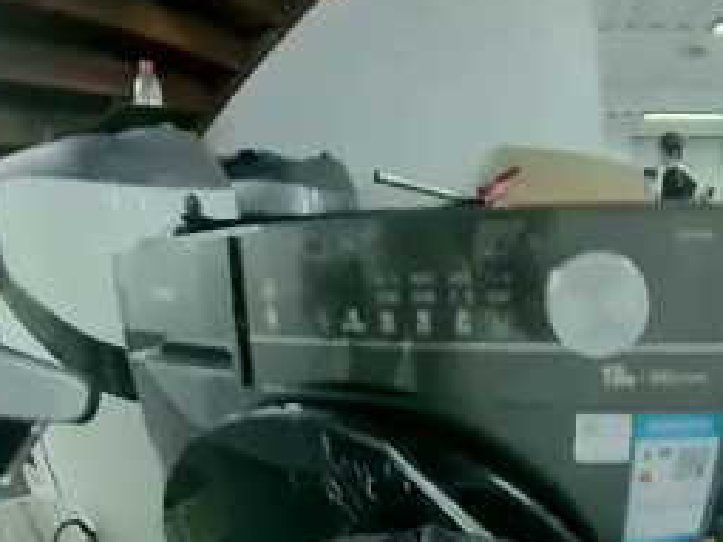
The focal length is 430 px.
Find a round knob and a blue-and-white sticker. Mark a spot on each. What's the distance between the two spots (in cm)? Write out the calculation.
Round knob: at (591, 302), depth ≈ 25.8 cm
Blue-and-white sticker: at (664, 472), depth ≈ 27.7 cm
Difference in the image plane ≈ 14.0 cm
Depth difference = 27.7 - 25.8 = 1.9 cm
Distance = sqrt(difference in the image plane^2 + depth difference^2) = sqrt(14.0^2 + 1.9^2) = 14.1 cm
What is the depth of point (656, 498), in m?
0.282
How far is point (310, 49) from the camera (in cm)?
162.9
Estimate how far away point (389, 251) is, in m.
0.302
